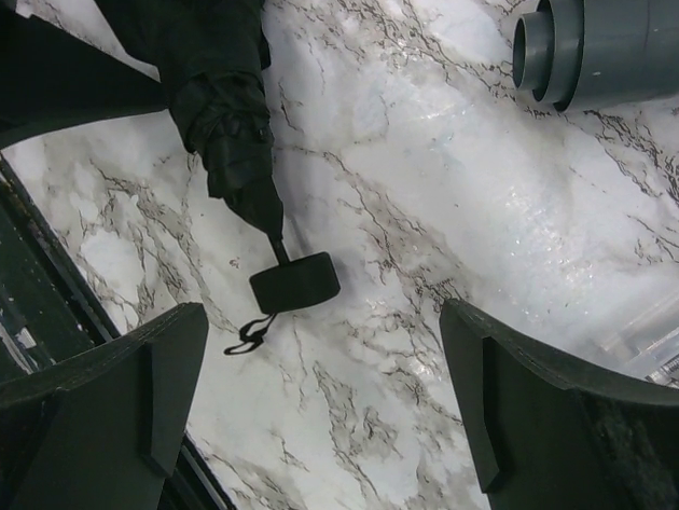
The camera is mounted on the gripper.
Distance of the umbrella at pixel column 224, row 113 relative to pixel column 205, row 35?
(1) 0.7 cm (2) 3.6 cm (3) 0.3 cm (4) 1.6 cm
2
Is the distance from the camera to pixel column 452, row 261 greater than the distance to the umbrella at pixel column 224, row 113?
(1) Yes (2) No
1
Depth reading at the handle at pixel column 294, row 284?
(1) 21.8 cm (2) 2.2 cm (3) 4.7 cm (4) 10.1 cm
1
distance camera pixel column 499, row 136
(1) 21.6 cm (2) 5.0 cm (3) 10.4 cm (4) 2.4 cm
1
Calculate the distance from pixel column 221, row 56 to the handle at pixel column 294, row 284.
(1) 11.3 cm (2) 24.0 cm
1
